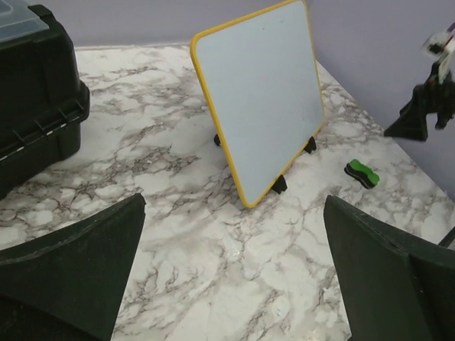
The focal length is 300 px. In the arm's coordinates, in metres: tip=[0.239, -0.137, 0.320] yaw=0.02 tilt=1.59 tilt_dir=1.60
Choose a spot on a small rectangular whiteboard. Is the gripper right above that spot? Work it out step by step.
Small rectangular whiteboard: pixel (254, 60)
Going straight down, the gripper lands at: (157, 333)
Gap right in the image ≈ 0.060 m
Gap up in the image ≈ 0.356 m
Image right, in the arm's axes = (cos(yaw), sin(yaw)) = (cos(0.02), sin(0.02)) = (1.000, 0.020)
Image up, in the arm's axes = (-sin(yaw), cos(yaw)) = (-0.020, 1.000)
Move = gap right * image right + gap up * image up = 0.060 * (1.000, 0.020) + 0.356 * (-0.020, 1.000) = (0.053, 0.357) m
New position = tip + move = (0.239, -0.137) + (0.053, 0.357) = (0.292, 0.220) m
Distance to move = sqrt(0.053^2 + 0.357^2) = 0.361 m
Lined up (within 0.02 m)? 0.361 >= 0.02, so no
